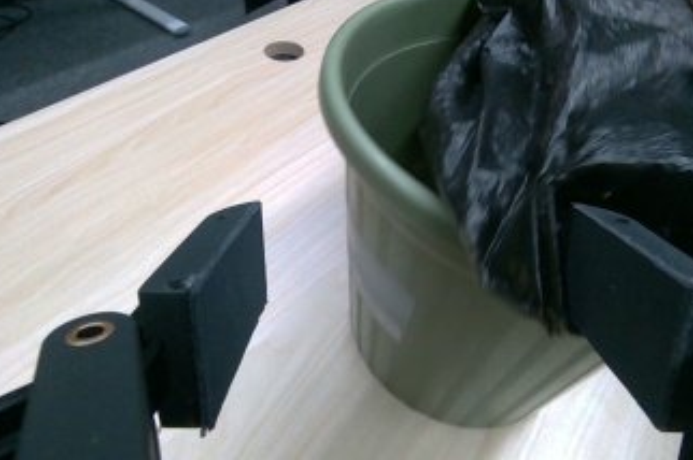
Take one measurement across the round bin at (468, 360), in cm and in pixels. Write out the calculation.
True size: about 24.3 cm
Opposite edges: (361, 11), (502, 422)
Size in pixels = sqrt((502 - 361)^2 + (422 - 11)^2) = 435 px
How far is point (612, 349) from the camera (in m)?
0.09
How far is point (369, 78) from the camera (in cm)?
25.6
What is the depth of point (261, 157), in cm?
44.4
